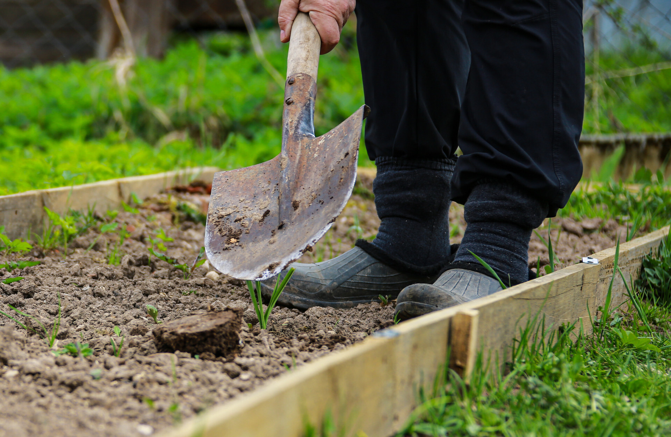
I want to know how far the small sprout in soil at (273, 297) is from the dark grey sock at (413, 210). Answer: 28.7 centimetres
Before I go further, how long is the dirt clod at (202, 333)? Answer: 9.7 centimetres
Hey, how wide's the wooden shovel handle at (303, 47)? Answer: 4.3 centimetres
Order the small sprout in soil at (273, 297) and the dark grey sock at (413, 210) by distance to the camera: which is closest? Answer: the small sprout in soil
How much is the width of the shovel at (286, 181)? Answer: 17.7 centimetres
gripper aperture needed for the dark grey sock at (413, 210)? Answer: 10.9 centimetres
